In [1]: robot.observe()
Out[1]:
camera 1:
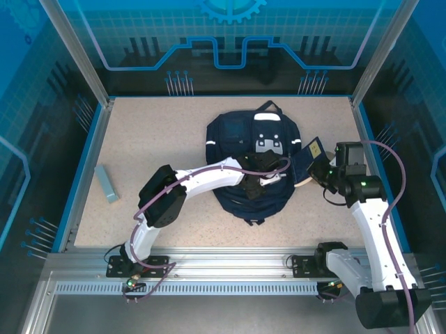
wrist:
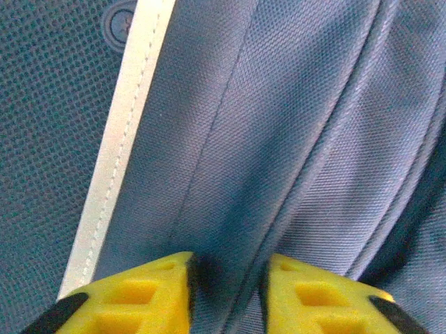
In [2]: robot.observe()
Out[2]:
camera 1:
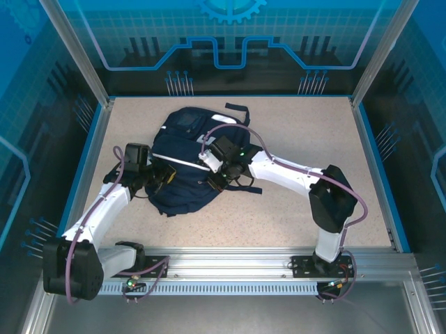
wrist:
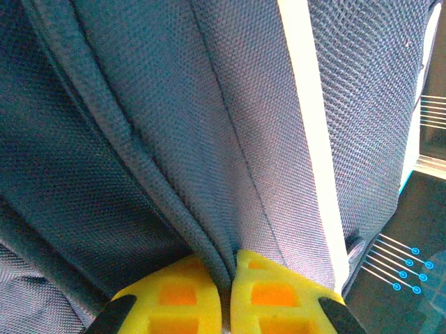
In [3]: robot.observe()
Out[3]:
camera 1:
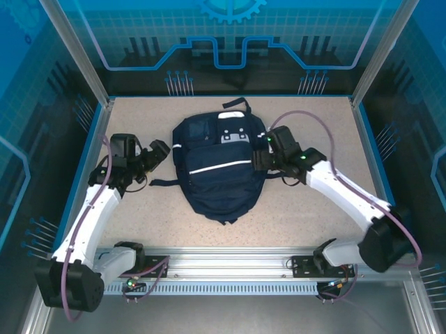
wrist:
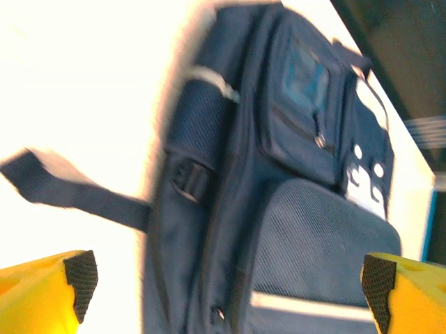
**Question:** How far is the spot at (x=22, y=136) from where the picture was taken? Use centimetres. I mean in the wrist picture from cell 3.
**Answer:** about 20.5 centimeters

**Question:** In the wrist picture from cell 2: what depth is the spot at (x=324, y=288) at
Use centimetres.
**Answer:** about 6.6 centimeters

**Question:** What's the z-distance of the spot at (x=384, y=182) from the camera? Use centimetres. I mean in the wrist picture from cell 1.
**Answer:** about 8.5 centimeters

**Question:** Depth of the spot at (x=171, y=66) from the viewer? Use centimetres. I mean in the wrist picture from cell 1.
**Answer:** about 7.9 centimeters

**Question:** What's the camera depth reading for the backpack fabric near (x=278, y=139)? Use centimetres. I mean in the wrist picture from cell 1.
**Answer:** about 7.8 centimeters

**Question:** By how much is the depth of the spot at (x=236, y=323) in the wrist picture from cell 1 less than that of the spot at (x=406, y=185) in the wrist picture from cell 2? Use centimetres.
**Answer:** 73.3 centimeters

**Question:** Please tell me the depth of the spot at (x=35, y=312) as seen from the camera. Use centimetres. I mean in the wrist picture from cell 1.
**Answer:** about 11.2 centimeters

